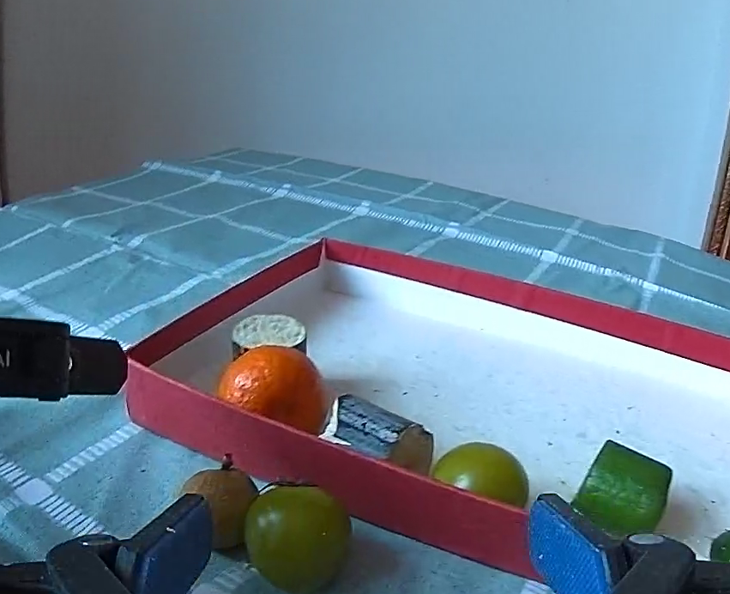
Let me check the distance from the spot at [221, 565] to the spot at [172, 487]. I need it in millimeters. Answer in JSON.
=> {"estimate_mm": 45}
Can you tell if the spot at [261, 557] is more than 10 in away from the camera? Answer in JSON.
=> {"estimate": false}
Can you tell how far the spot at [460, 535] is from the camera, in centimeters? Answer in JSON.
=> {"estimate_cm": 20.1}
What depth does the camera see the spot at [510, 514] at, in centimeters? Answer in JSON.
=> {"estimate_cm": 18.8}
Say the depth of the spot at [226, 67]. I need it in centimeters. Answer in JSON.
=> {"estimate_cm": 93.7}
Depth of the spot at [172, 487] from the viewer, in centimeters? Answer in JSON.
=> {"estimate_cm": 22.7}
